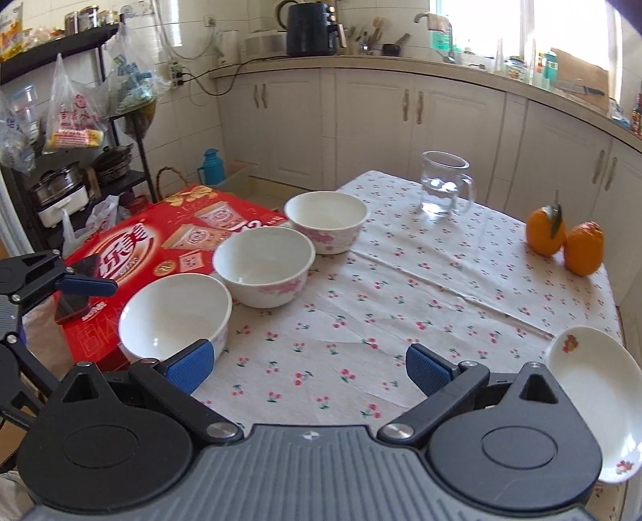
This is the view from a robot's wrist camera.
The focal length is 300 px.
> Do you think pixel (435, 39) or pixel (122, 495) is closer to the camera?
Pixel (122, 495).
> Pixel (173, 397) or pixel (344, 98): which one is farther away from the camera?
Pixel (344, 98).
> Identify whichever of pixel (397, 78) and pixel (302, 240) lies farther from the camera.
Pixel (397, 78).
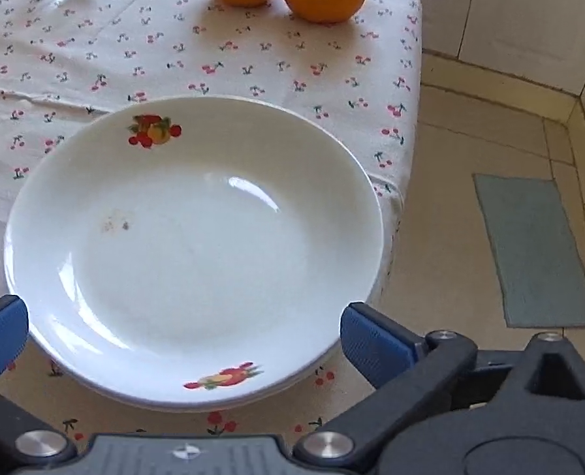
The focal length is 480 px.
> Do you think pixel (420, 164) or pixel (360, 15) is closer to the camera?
Pixel (360, 15).
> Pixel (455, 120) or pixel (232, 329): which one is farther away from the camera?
Pixel (455, 120).
